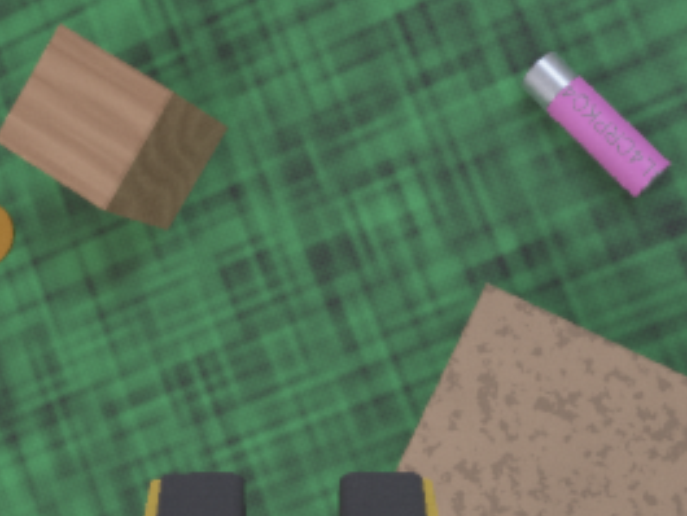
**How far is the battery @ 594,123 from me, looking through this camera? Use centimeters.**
34.0 centimeters.

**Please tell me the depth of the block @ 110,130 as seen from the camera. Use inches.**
13.0 inches.

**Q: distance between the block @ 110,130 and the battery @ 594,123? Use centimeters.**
14.4 centimeters.

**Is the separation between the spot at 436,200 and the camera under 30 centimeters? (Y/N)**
N.

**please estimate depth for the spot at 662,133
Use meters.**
0.350 meters.

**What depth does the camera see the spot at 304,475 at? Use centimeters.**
36.3 centimeters.

